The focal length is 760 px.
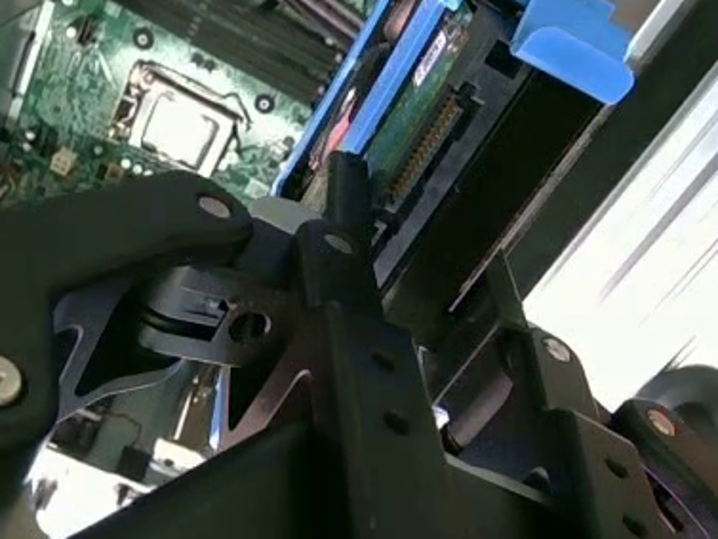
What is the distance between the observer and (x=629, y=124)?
267 mm

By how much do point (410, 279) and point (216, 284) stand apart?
4.3 cm

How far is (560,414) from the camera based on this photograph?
0.104 meters

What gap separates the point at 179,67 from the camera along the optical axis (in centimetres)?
42.0

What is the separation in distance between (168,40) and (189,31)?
15mm

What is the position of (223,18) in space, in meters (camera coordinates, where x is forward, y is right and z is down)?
(0.402, -0.072, -0.134)

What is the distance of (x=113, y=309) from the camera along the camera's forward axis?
0.335 ft

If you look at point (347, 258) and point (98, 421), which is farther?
point (98, 421)

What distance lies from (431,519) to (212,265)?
0.164 ft

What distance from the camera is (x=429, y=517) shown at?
72 mm

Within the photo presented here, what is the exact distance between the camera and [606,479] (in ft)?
0.301

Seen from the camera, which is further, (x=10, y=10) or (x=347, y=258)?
(x=10, y=10)

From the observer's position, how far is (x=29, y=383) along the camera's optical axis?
70 millimetres

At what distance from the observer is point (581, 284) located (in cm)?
50.3

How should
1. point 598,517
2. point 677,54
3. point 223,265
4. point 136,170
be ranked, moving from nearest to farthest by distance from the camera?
point 598,517 → point 223,265 → point 677,54 → point 136,170

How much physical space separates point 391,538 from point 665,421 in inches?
2.78

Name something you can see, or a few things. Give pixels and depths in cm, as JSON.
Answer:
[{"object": "disk", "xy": [484, 77], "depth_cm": 12.7}]

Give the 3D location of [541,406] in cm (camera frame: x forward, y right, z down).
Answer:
(11.0, 2.7, 2.0)
